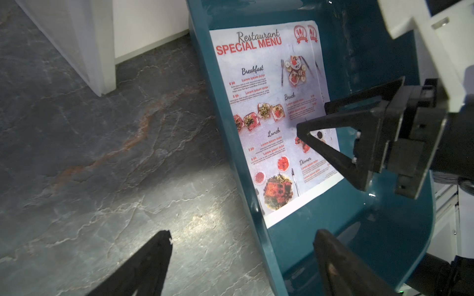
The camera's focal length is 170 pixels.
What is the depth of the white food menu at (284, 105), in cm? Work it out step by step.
Actual size ≈ 20.7 cm
Edge pixels: (262, 25), (310, 200)
Apparent size = √((310 − 262)² + (200 − 25)²) = 181 px
Depth = focal length × actual size ÷ apparent size = 170 × 20.7 ÷ 181 = 19.4 cm
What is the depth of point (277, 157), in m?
0.199
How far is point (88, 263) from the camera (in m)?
0.136
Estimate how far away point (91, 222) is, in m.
0.136
